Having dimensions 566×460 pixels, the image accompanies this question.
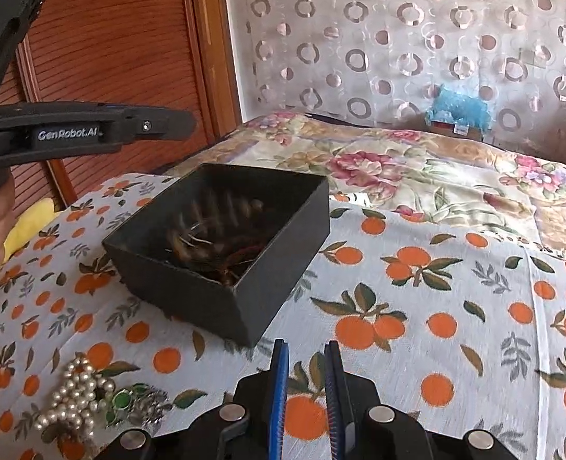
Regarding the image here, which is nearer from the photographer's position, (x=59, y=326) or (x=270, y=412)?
(x=270, y=412)

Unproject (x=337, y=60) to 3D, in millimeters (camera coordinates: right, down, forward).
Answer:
(317, -1076, 1805)

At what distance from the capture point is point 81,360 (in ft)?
0.61

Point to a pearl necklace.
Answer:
(78, 395)

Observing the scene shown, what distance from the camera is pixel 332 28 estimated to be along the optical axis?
1688 millimetres

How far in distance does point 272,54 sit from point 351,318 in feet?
7.12

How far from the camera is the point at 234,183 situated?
0.29 m

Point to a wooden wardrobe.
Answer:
(109, 24)

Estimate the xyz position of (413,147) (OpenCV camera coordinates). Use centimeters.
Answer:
(47.8, -32.0, 111.2)

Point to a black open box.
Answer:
[224,244]

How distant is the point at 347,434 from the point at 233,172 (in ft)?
0.80

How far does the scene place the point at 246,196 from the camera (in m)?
0.29

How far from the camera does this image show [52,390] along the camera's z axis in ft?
0.57

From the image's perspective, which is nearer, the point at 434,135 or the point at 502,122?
the point at 434,135

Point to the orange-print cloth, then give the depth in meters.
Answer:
(439, 338), 0.177 meters

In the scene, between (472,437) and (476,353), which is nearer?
(472,437)

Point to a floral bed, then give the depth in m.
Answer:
(413,165), 1.008 m

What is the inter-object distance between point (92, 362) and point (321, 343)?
16.8 centimetres

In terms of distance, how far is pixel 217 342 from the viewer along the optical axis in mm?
199

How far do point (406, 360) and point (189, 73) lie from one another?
4.280ft

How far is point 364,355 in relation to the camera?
17.6 centimetres

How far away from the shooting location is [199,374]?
180 millimetres
